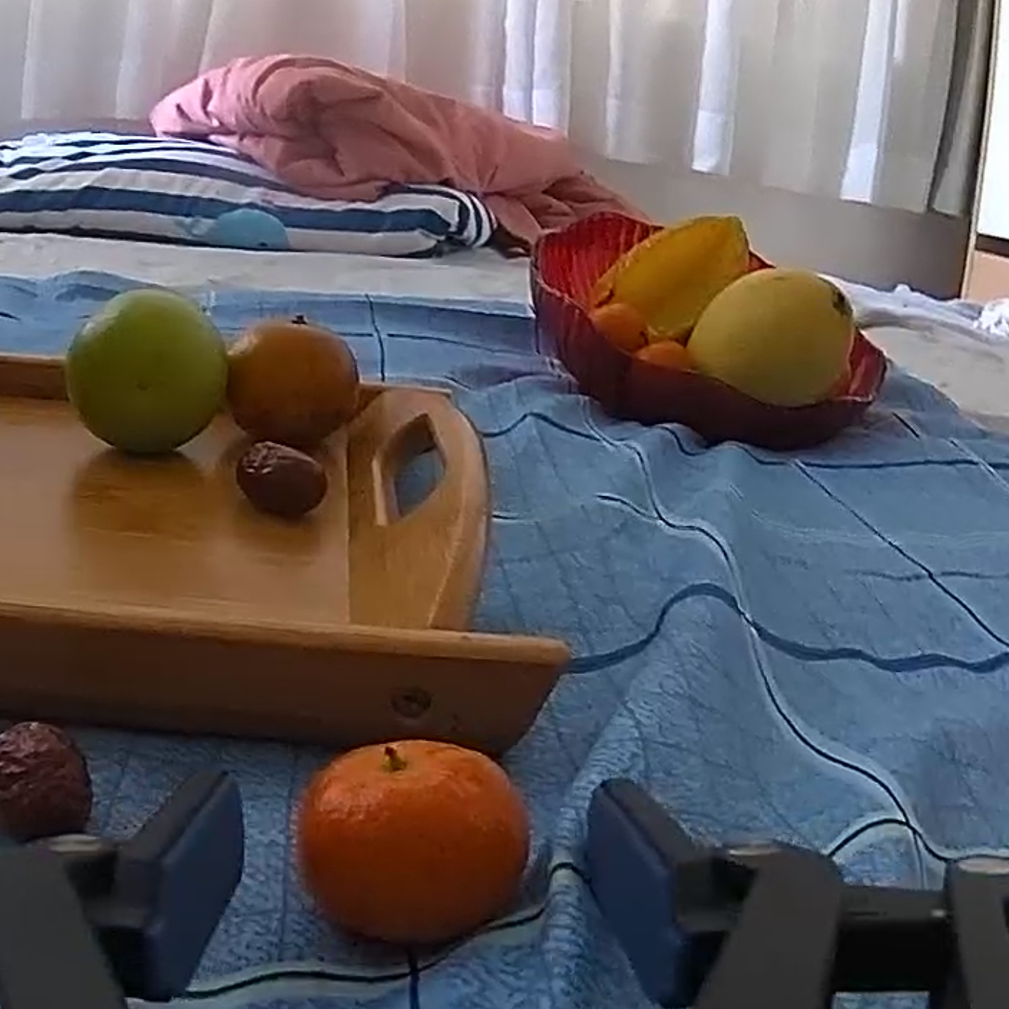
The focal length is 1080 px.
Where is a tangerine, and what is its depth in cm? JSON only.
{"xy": [413, 834], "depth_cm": 15.6}
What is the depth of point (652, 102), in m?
1.689
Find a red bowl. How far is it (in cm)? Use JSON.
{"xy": [652, 394], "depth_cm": 53.8}
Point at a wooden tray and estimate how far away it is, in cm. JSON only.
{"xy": [7, 562], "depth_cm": 27.8}
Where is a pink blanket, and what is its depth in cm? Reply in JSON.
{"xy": [334, 129], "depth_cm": 119.2}
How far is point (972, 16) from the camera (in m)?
1.600
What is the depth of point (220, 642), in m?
0.212
